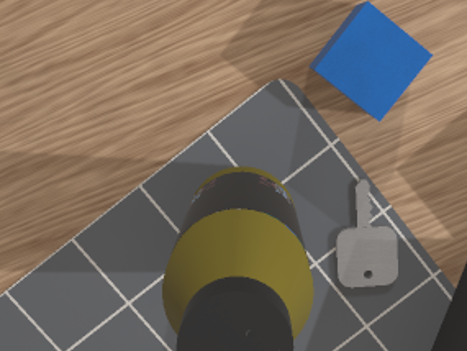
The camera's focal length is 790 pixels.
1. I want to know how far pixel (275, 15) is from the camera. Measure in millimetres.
Somewhere near 334 millimetres.
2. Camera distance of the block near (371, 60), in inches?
Approximately 11.9 inches.
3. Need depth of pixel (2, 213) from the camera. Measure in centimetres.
It's 35.1 centimetres away.
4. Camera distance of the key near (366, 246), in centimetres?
Roughly 34.5 centimetres.
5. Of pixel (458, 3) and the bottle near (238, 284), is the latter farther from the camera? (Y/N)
N
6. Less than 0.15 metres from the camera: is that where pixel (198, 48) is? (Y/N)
N
